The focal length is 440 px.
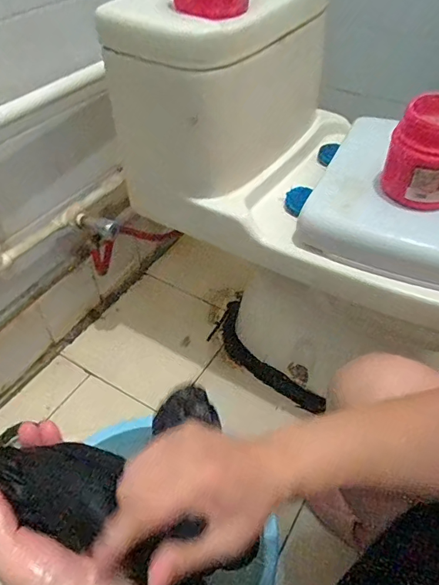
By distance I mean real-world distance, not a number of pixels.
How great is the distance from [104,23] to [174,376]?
0.64 meters

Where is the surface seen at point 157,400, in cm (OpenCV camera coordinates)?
(-12.6, 22.2, 90.1)

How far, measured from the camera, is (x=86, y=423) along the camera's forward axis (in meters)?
0.87

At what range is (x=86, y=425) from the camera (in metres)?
0.87

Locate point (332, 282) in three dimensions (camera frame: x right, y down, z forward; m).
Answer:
(0.150, -0.013, 0.579)

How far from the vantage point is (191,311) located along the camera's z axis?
43.22 inches

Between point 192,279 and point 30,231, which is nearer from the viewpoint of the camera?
point 30,231

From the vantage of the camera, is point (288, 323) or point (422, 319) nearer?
point (422, 319)

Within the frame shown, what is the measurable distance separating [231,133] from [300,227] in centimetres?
33.9

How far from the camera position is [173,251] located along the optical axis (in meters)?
1.06

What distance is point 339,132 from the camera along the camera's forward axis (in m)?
0.83

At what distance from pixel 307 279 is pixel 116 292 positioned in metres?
0.59

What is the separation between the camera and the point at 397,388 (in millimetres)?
430

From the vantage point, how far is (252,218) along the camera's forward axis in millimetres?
636

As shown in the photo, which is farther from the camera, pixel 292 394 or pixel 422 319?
pixel 292 394

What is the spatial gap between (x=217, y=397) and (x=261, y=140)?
52.2 centimetres

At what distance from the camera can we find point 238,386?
3.014 feet

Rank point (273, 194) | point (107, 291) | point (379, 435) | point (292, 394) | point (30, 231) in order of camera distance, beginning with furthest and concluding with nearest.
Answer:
1. point (107, 291)
2. point (292, 394)
3. point (30, 231)
4. point (273, 194)
5. point (379, 435)

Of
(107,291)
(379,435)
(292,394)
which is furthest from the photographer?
(107,291)

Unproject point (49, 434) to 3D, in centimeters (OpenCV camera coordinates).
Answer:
(-12.9, 10.8, 33.8)

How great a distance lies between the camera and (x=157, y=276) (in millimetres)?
1084

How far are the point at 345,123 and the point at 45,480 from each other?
2.518 feet

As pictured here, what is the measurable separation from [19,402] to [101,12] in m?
0.71
